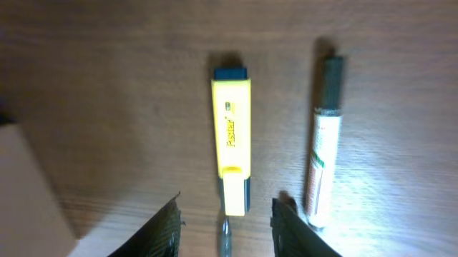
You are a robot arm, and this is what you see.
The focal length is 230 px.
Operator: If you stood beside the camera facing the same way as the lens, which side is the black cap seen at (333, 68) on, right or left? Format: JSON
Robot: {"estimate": "right"}
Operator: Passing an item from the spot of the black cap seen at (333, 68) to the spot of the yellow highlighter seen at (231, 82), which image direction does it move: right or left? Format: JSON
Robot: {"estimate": "left"}
